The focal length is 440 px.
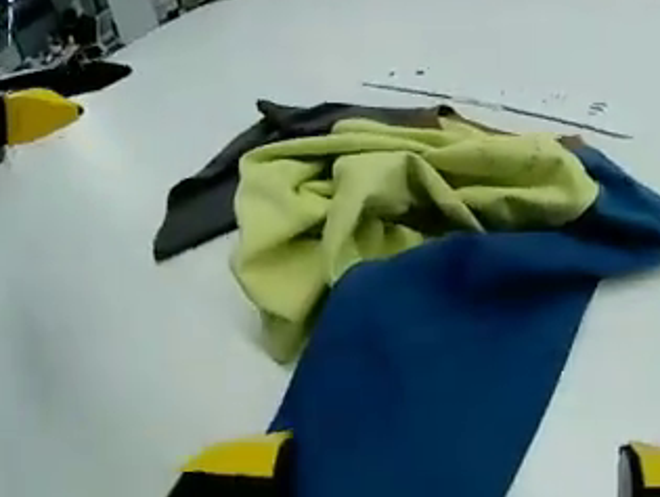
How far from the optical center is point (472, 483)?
5.87 inches

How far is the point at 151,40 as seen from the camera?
137.0 centimetres

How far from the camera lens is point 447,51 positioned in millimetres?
492

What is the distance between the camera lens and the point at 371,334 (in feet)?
0.62

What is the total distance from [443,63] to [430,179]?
11.79 inches

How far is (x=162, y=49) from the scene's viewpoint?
112.1 cm

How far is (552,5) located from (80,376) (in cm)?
78.1

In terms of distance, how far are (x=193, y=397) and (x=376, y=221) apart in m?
0.14

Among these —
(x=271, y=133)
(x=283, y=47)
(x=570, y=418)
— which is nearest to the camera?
(x=570, y=418)

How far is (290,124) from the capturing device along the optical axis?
393 millimetres

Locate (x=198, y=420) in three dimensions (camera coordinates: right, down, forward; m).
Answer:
(-0.075, 0.089, 0.218)

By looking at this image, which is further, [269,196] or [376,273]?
[269,196]

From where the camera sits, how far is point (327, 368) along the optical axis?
0.18 metres

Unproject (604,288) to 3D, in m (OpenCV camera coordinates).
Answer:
(0.141, 0.022, 0.198)

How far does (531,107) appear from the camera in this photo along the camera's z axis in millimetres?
345

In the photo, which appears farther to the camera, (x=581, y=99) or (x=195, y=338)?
(x=581, y=99)

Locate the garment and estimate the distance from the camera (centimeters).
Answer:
(397,267), 19.5 centimeters

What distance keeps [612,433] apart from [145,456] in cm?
23.2
